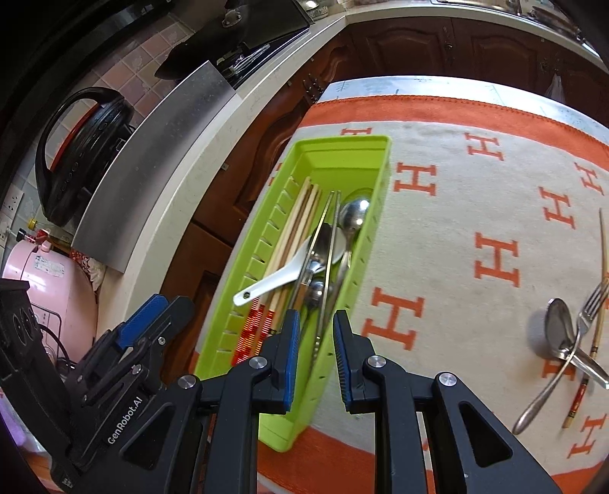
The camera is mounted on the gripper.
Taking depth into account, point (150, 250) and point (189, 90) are 10 inches apart.
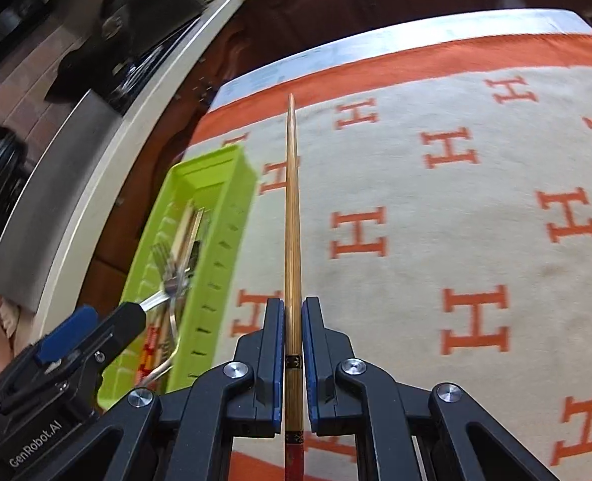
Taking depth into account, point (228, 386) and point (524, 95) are 13 inches apart.
